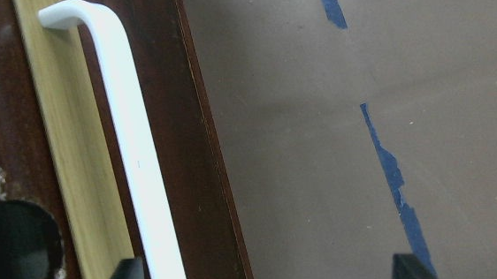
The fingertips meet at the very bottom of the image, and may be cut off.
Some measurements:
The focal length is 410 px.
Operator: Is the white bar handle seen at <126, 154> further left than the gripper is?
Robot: Yes.
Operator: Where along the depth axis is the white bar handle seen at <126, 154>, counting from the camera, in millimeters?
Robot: ~155 millimeters.
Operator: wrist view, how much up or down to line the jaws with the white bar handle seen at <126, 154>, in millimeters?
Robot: 45 millimeters up.
